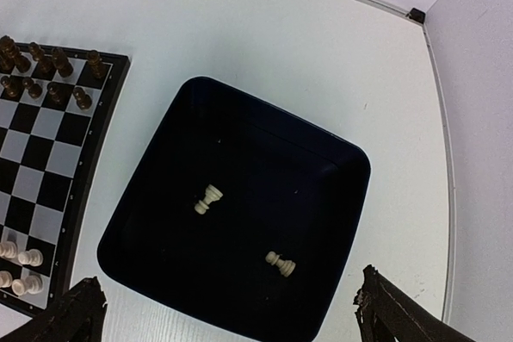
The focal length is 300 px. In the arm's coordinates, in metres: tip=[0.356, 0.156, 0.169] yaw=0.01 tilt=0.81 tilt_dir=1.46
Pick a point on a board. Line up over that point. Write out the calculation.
Board: at (32, 149)
Where the gripper would land: (207, 268)
Offset right in the picture ≈ -0.179 m
Offset up in the picture ≈ 0.104 m
Picture right, in the arm's axes = (cos(yaw), sin(yaw)) = (cos(0.01), sin(0.01)) = (1.000, 0.010)
Picture up, in the arm's axes = (-sin(yaw), cos(yaw)) = (-0.010, 1.000)
Move = offset right · picture right + offset up · picture up = -0.179 · (1.000, 0.010) + 0.104 · (-0.010, 1.000) = (-0.180, 0.102) m
Goal = tip + move = (0.356, 0.156) + (-0.180, 0.102) = (0.176, 0.258) m
Length of the move = √((-0.180)² + 0.102²) = 0.207 m
Lined up before moving (within 0.02 m)? 0.207 ≥ 0.02, so no
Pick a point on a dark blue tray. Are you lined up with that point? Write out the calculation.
Dark blue tray: at (292, 181)
Where the gripper would land: (207, 268)
Offset right in the picture ≈ 0.084 m
Offset up in the picture ≈ 0.082 m
Picture right, in the arm's axes = (cos(yaw), sin(yaw)) = (cos(0.01), sin(0.01)) = (1.000, 0.010)
Picture up, in the arm's axes = (-sin(yaw), cos(yaw)) = (-0.010, 1.000)
Move = offset right · picture right + offset up · picture up = 0.084 · (1.000, 0.010) + 0.082 · (-0.010, 1.000) = (0.083, 0.083) m
Goal = tip + move = (0.356, 0.156) + (0.083, 0.083) = (0.439, 0.239) m
Length of the move = √(0.083² + 0.083²) = 0.117 m
Lined up (within 0.02 m)? 0.117 ≥ 0.02, so no
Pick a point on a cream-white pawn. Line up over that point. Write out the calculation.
Cream-white pawn: at (286, 267)
Where the gripper would land: (207, 268)
Offset right in the picture ≈ 0.070 m
Offset up in the picture ≈ -0.001 m
Picture right, in the arm's axes = (cos(yaw), sin(yaw)) = (cos(0.01), sin(0.01)) = (1.000, 0.010)
Picture up, in the arm's axes = (-sin(yaw), cos(yaw)) = (-0.010, 1.000)
Move = offset right · picture right + offset up · picture up = 0.070 · (1.000, 0.010) + (-0.001) · (-0.010, 1.000) = (0.070, 0.000) m
Goal = tip + move = (0.356, 0.156) + (0.070, 0.000) = (0.426, 0.156) m
Length of the move = √(0.070² + 0.000²) = 0.070 m
Lined up before moving (within 0.02 m)? 0.070 ≥ 0.02, so no
